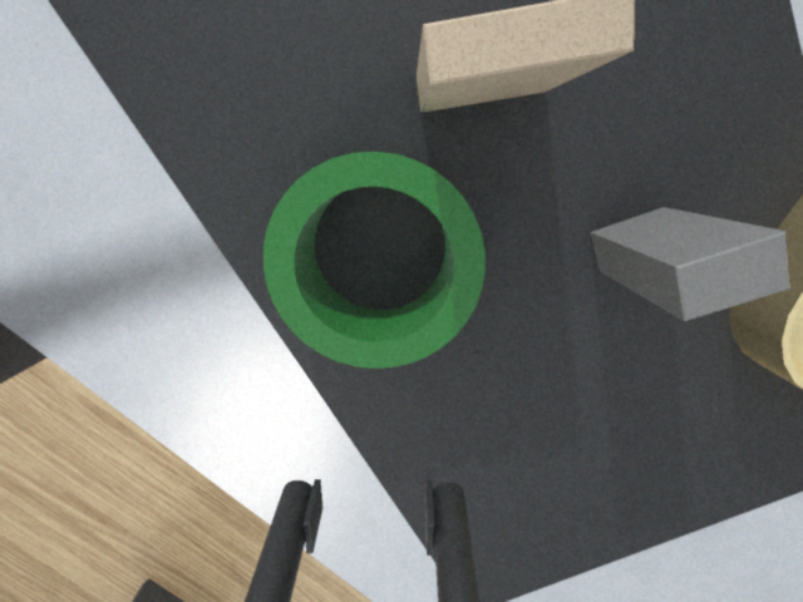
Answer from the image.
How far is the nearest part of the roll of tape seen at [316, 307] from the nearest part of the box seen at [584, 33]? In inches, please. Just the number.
0.9
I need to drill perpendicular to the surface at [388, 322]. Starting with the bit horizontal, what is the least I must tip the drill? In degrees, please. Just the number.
0
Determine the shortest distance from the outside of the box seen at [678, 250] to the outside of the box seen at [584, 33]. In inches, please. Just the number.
3.1
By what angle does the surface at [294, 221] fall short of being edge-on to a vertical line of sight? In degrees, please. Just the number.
90
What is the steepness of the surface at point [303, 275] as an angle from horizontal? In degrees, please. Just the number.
90
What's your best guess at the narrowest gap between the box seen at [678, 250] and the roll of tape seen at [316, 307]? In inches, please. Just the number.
2.7
